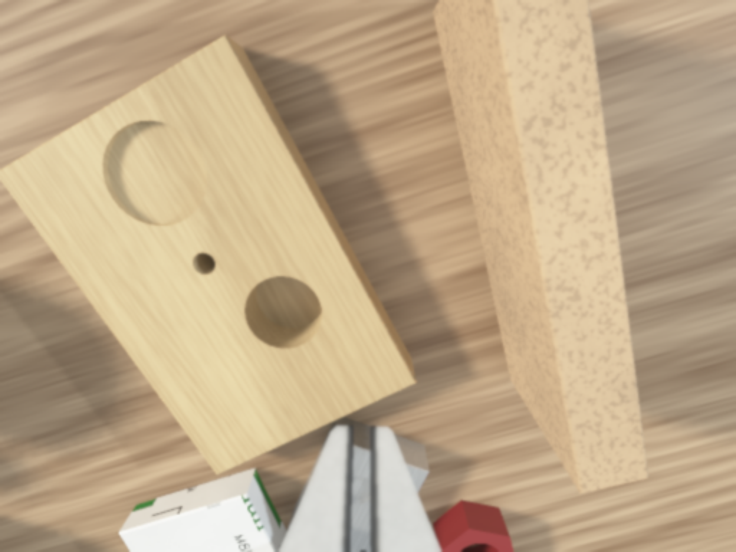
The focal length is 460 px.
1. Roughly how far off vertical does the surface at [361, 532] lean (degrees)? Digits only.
90
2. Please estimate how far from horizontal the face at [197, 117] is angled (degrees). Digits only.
0
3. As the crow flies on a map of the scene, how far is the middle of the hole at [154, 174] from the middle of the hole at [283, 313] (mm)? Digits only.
75
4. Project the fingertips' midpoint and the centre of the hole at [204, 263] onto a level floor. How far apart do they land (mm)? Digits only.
66
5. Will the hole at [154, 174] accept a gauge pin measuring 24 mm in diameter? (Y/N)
Y.
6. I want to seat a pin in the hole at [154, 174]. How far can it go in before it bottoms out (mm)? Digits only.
4
